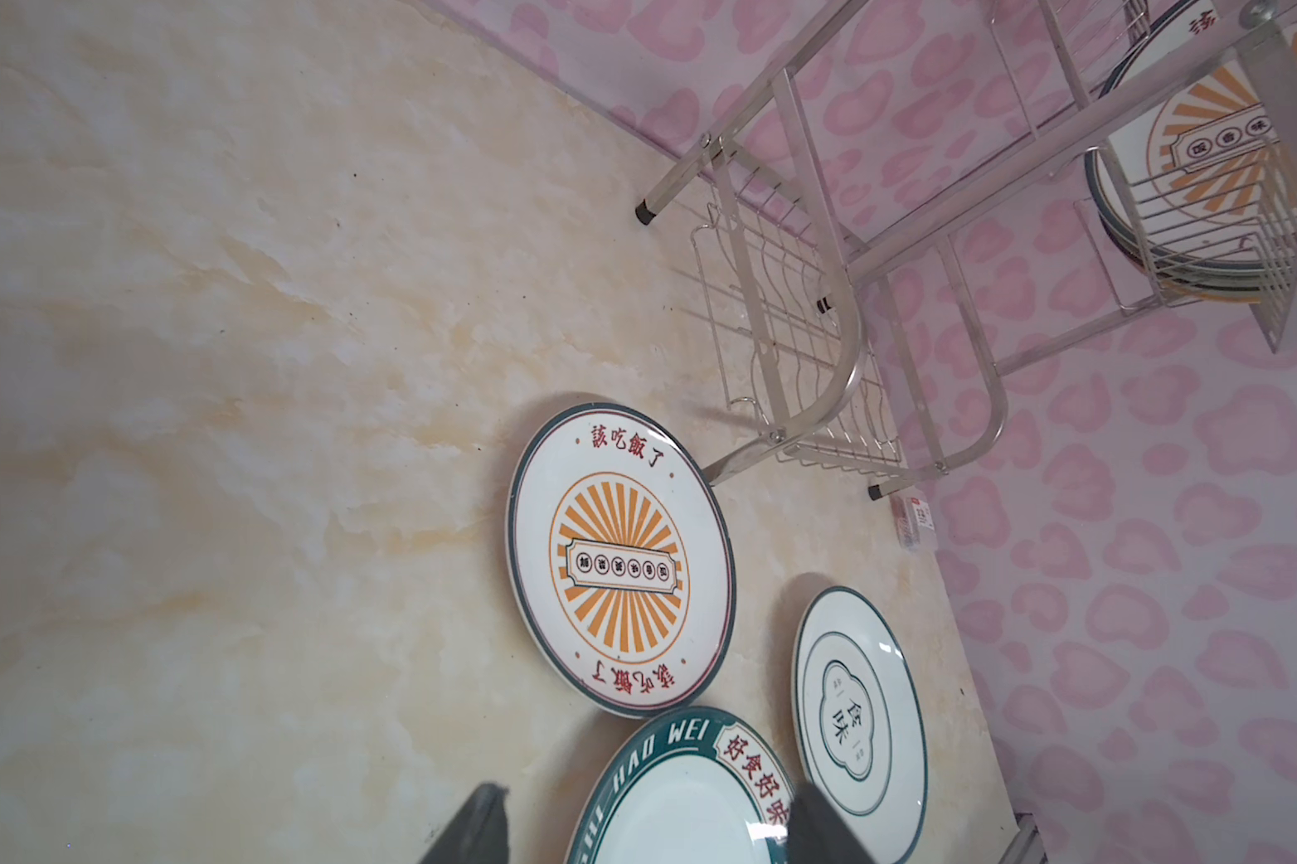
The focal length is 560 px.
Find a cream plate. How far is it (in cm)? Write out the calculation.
Position in the image: (623, 571)
Opposite edges: (569, 409), (669, 707)
Size in the image = √((669 − 569)² + (707 − 409)²) = 314 px
Real size ≈ 17.7 cm
Distance = focal length × real size / size in the image = 560 × 17.7 / 314 = 31.6 cm
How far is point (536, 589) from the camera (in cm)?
30.0
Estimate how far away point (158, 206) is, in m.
0.235
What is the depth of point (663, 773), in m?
0.319
